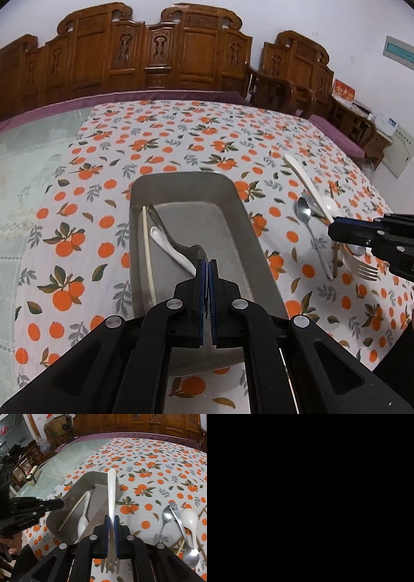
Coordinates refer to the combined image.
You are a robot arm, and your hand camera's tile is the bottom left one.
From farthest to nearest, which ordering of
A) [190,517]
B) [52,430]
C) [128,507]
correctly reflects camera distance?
[52,430]
[128,507]
[190,517]

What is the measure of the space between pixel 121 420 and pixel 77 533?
1.41 metres

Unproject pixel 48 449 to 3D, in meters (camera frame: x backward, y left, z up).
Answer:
(-1.490, 1.080, 0.924)

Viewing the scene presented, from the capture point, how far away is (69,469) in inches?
19.20

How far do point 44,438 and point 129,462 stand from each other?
2200mm

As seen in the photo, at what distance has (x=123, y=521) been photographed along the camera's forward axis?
0.22 meters

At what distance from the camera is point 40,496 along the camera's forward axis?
1.367 feet

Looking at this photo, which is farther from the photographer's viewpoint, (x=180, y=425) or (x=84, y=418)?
(x=84, y=418)

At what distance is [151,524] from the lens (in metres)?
0.20

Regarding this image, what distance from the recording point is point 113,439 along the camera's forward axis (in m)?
0.61

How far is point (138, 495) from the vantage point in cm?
25.5

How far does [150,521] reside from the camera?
0.20 m

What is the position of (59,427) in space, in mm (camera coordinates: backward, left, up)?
(-1372, 905, 1362)

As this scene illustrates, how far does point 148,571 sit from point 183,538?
0.608 ft

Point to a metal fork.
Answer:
(111, 498)

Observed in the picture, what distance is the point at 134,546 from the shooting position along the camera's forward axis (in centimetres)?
6.7

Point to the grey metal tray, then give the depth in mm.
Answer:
[74,490], 284 mm

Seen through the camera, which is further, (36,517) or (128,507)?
(128,507)

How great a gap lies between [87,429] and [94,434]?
0.19 m
